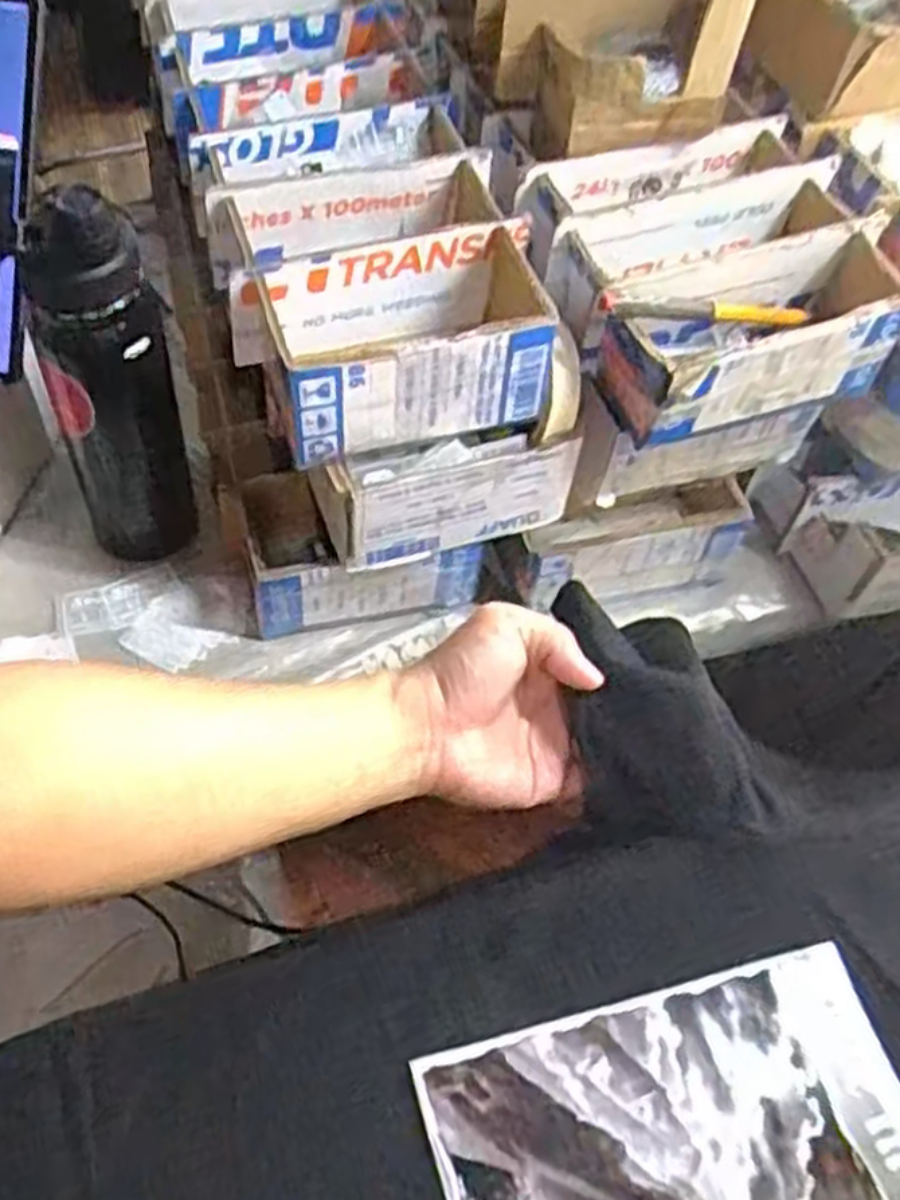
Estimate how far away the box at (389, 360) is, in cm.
59.1
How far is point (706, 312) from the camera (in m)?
0.580
